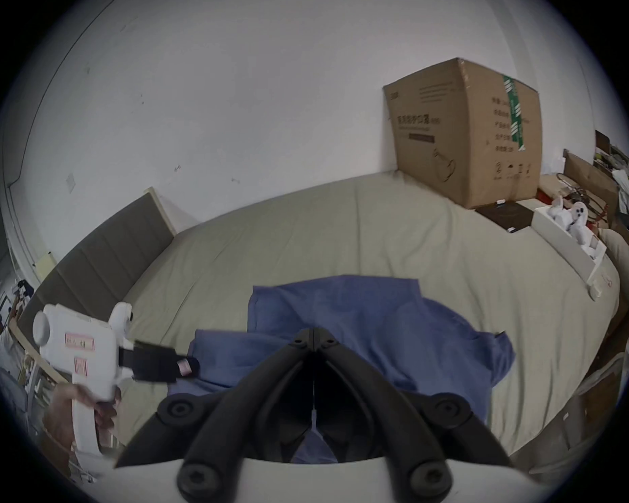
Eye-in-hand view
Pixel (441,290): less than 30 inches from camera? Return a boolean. True
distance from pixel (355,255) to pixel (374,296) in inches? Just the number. 5.6
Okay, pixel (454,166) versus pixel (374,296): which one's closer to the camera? pixel (374,296)
